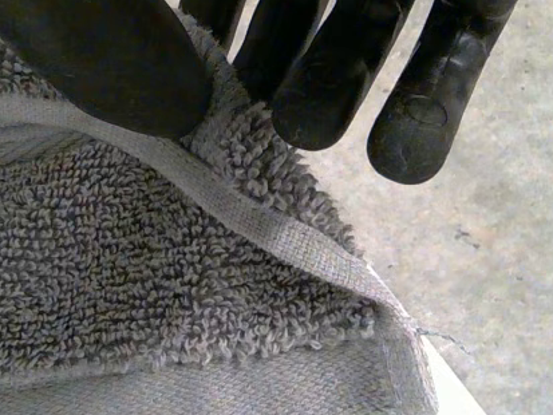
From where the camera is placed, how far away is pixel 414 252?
61.3 cm

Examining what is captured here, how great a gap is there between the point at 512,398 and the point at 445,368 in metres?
0.082

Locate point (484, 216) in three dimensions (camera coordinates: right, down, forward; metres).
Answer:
(0.220, 0.009, 0.576)

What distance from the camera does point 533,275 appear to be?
0.573 metres

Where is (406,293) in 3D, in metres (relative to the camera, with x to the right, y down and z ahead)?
(0.149, 0.099, 0.628)

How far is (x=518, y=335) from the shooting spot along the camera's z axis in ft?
1.951

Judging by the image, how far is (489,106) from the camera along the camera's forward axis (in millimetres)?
547

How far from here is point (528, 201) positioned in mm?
557

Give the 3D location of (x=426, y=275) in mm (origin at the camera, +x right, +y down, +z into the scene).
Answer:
(169, 76, 614)

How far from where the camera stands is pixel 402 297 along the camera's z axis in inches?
24.82

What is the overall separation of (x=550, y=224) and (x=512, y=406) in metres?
0.215

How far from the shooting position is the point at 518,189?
1.827 ft

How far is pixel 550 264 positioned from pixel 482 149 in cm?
13.8

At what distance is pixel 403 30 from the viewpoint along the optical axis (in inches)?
21.83

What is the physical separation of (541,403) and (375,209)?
0.905 feet

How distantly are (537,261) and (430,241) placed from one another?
0.107 m

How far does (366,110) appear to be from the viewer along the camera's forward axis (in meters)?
0.591
